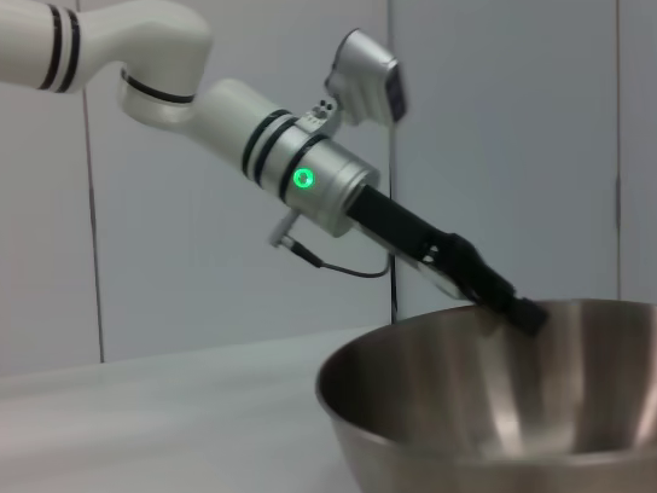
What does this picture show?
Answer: A white and silver robot arm with a black gripper reaches over the rim of a shiny metal bowl on a white surface, with pale panels behind it.
How far is the bowl near 515,430 from where the picture was taken? A rough figure will do.
Answer: 0.47 m.
Between the spot at pixel 96,424 and the spot at pixel 445,162, which is nearer the lens?
Answer: The spot at pixel 96,424.
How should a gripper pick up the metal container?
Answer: Pinch its rim firmly, with one finger inside and one outside, and keep it level while lifting.
Determine whether the spot at pixel 257,221 is located at a distance greater than 2 m from the camera. Reply YES or NO.
Answer: NO.
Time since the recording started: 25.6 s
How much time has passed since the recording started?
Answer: 25.6 s
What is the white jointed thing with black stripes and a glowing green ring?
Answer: A robot arm
distance camera the spot at pixel 540,126
A rough figure will do.
Answer: 0.78 m.
